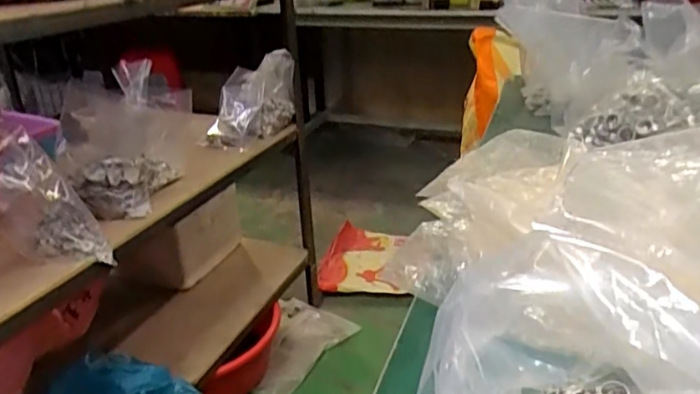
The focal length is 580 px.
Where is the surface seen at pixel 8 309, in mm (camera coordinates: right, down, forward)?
(-506, 167, 860)

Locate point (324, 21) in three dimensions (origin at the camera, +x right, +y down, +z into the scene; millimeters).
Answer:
(-72, -495, 1631)

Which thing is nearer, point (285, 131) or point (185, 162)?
point (185, 162)

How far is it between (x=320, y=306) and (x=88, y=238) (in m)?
0.925

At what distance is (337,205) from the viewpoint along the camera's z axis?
237.4 centimetres

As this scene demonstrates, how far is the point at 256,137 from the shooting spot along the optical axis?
4.571 ft

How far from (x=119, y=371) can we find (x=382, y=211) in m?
1.403

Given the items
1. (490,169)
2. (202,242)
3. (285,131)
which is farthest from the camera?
(202,242)

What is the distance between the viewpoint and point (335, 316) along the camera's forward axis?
1.694m

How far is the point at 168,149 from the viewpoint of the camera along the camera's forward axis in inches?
48.31

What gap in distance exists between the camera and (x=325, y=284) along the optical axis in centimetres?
180.3

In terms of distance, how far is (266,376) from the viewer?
147.8 cm

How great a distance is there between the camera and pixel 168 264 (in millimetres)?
1508

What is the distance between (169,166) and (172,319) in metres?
0.440

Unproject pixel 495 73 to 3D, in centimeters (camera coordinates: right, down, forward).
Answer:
(31.5, -26.8, 125.2)

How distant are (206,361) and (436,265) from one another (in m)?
0.979

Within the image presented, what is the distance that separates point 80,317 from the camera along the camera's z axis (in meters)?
1.360

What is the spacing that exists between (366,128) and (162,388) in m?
1.736

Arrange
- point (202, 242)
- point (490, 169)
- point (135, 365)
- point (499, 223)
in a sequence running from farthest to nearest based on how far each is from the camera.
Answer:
point (202, 242) > point (135, 365) > point (490, 169) > point (499, 223)

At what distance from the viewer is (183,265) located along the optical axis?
147.4cm

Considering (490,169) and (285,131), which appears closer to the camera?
(490,169)

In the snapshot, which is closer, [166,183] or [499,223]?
[499,223]

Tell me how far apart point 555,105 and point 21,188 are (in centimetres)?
83.5
